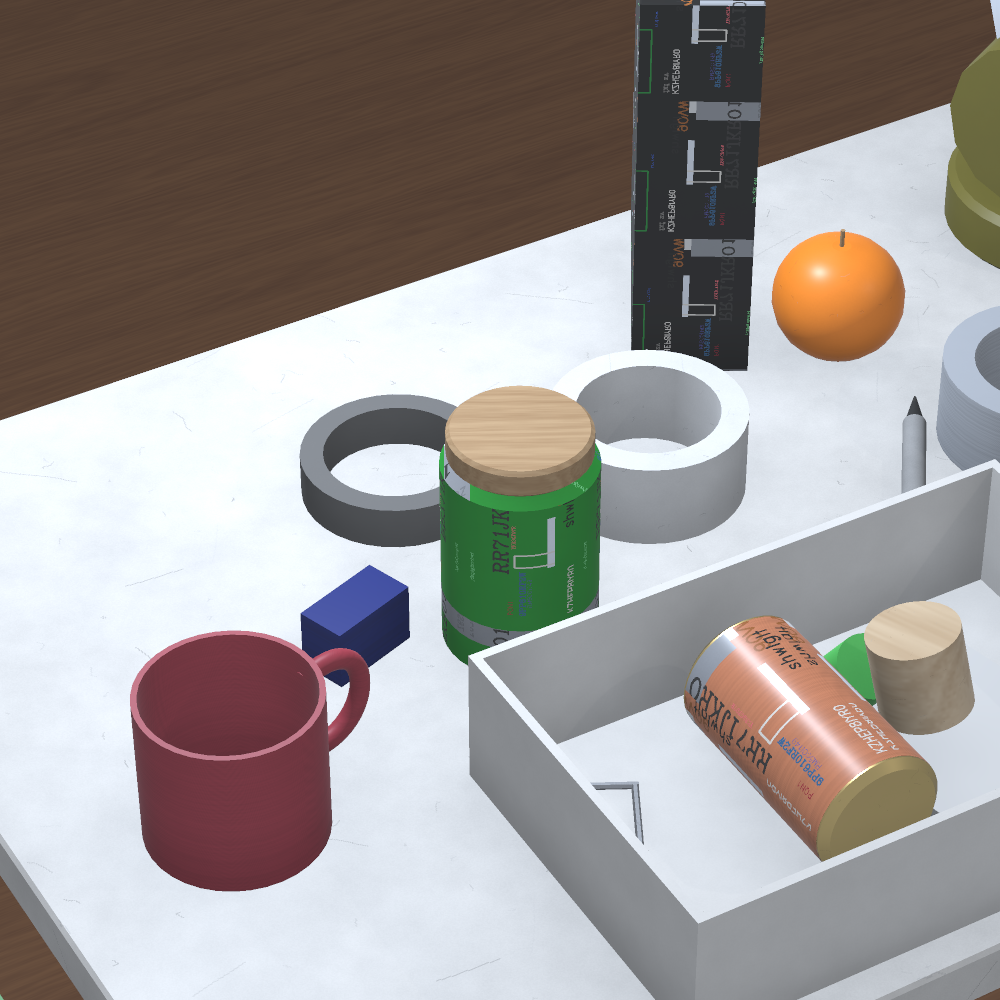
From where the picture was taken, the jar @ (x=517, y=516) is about 1.6 meters away.
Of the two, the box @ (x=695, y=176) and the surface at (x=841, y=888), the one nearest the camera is the surface at (x=841, y=888).
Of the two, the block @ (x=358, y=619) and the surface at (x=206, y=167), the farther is the surface at (x=206, y=167).
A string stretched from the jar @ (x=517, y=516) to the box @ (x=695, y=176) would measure 0.3 meters.
